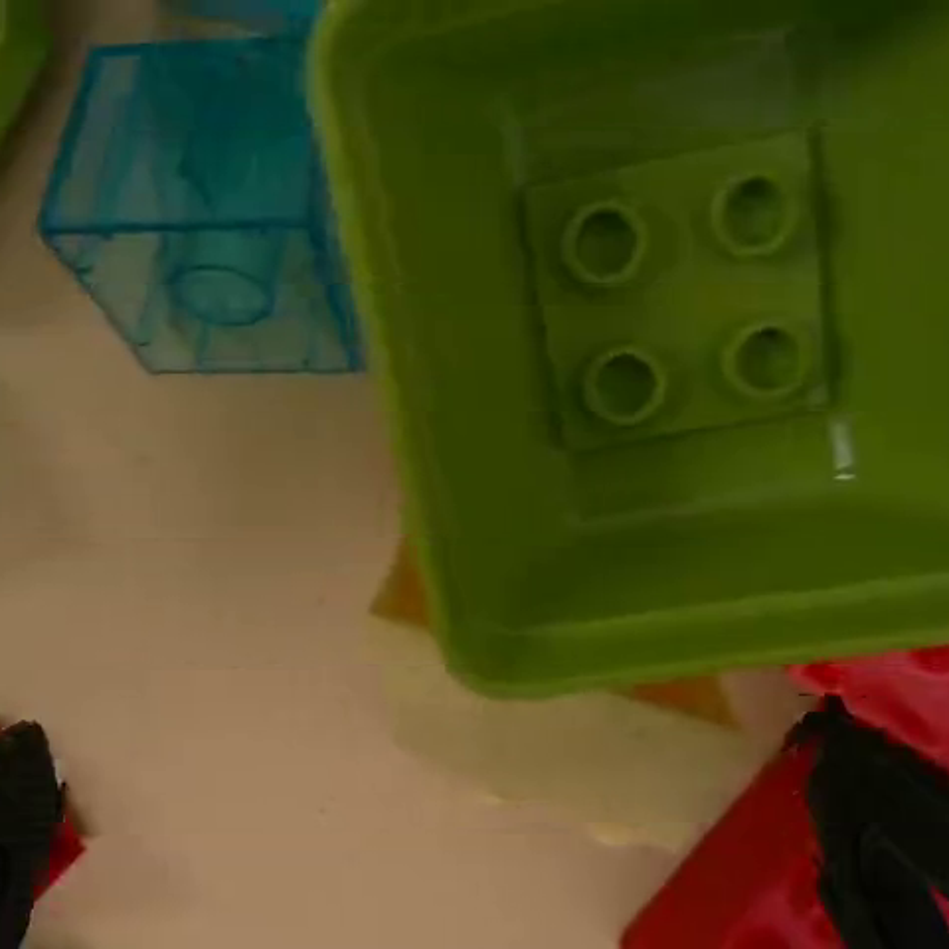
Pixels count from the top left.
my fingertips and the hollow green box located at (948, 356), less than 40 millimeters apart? no
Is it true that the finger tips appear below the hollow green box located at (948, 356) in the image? yes
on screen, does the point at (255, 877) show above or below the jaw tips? below
